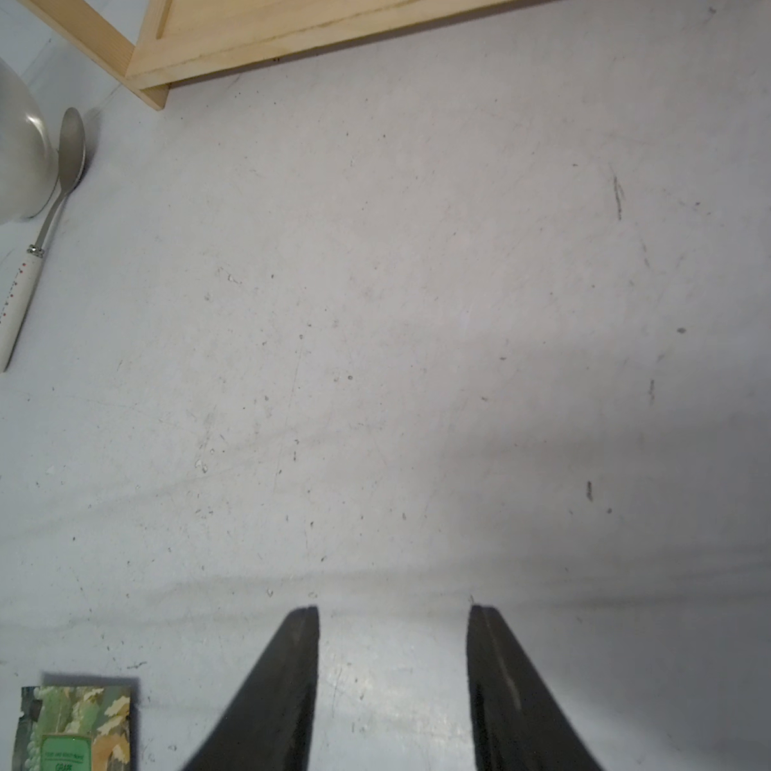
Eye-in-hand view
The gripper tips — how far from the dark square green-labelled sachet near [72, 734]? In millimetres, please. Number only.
203

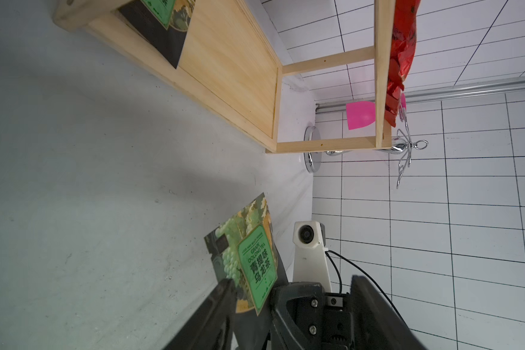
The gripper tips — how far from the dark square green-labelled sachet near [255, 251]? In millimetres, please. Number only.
64

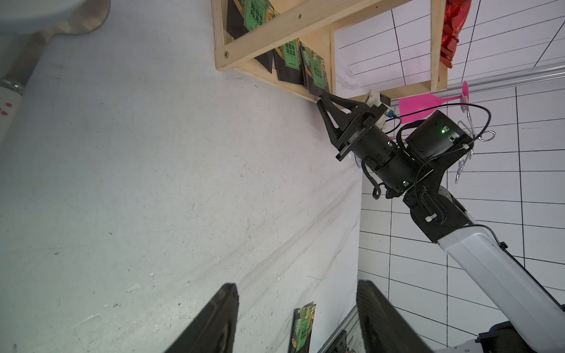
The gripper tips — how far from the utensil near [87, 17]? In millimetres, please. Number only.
213

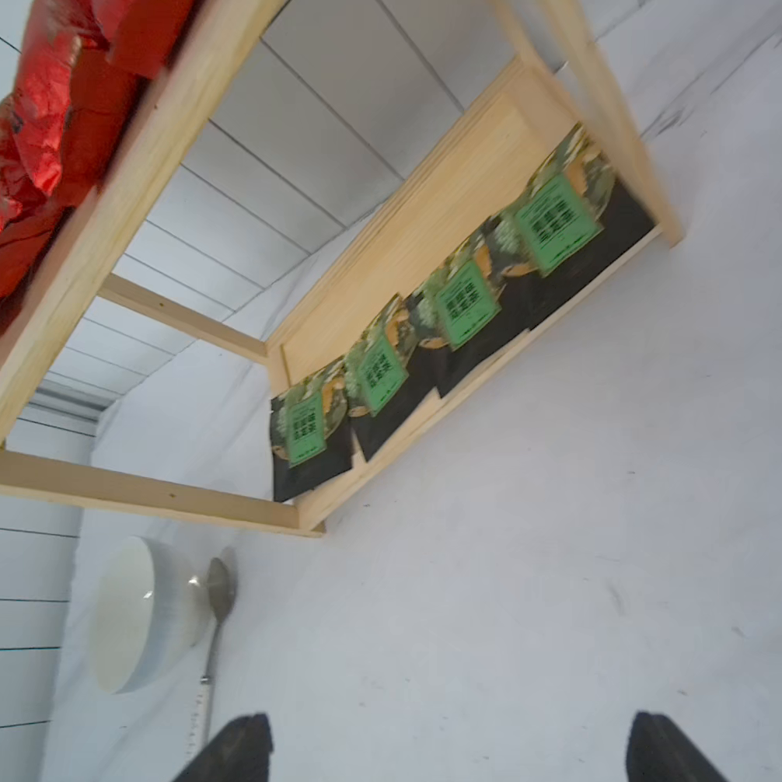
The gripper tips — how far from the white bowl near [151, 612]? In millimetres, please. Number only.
403

